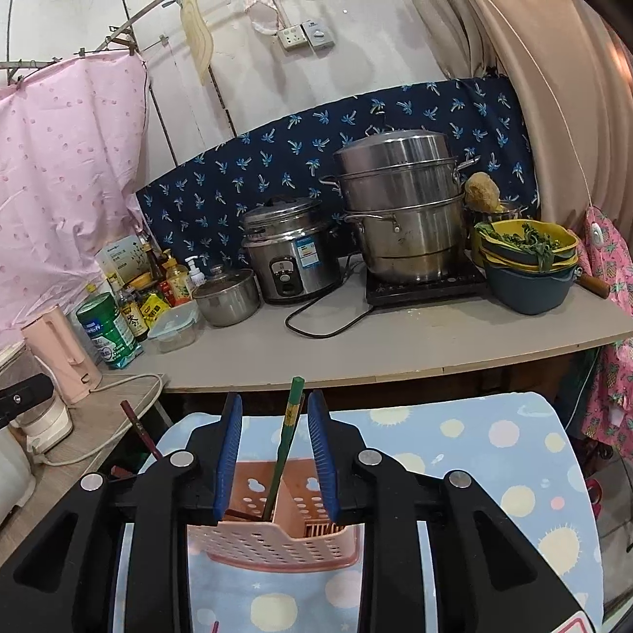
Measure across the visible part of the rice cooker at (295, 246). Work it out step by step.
Physical span ≈ 23.4 cm
Opposite edges: (251, 261), (334, 234)
Span in pixels = sqrt((334 - 251)^2 + (261 - 234)^2) = 87 px
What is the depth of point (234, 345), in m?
0.719
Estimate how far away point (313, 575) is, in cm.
24.4
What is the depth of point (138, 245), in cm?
111.4
